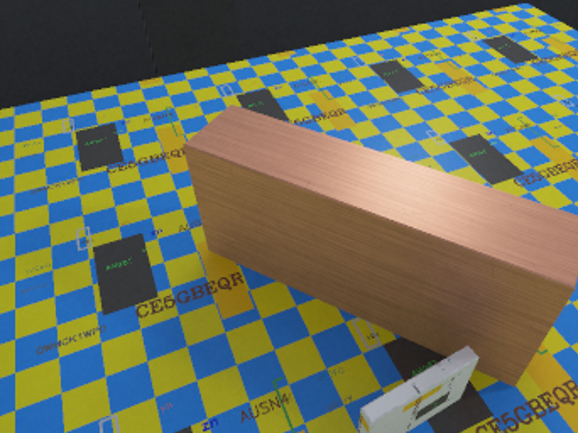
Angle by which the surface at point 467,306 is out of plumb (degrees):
0
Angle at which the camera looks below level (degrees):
46
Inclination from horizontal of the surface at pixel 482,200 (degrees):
0
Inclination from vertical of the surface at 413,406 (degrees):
1
